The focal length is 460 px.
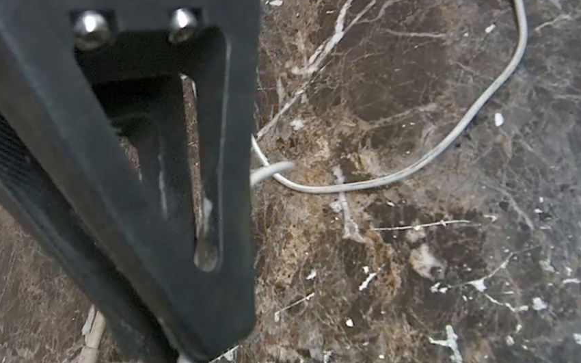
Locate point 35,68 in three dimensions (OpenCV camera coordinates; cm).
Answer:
(-4.3, -1.8, 7.0)

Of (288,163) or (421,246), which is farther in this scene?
(288,163)

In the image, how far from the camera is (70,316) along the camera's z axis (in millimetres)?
290

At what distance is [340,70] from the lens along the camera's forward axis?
306mm

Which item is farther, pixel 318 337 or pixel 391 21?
pixel 391 21

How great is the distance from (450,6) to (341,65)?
68 mm

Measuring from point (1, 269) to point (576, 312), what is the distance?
363 millimetres

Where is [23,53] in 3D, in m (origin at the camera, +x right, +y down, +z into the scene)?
(-0.044, -0.020, 0.069)

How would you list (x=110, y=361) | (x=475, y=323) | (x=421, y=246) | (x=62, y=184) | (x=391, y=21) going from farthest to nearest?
1. (x=391, y=21)
2. (x=110, y=361)
3. (x=421, y=246)
4. (x=475, y=323)
5. (x=62, y=184)

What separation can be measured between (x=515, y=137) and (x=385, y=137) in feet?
0.193

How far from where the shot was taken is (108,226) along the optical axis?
82mm

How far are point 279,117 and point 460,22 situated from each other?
4.49 inches

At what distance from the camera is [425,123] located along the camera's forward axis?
0.882ft

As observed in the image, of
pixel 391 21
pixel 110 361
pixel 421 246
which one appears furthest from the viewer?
pixel 391 21

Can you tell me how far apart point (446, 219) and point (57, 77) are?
0.671ft

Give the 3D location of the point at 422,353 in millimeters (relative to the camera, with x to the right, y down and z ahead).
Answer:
(53, 69, 218)

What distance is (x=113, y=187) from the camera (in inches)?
3.17

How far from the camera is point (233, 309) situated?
0.097 m

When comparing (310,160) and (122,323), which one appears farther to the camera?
(310,160)

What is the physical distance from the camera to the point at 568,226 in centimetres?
22.5

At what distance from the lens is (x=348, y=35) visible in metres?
0.317

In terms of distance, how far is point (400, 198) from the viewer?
254 millimetres

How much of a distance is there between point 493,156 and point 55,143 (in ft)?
0.723
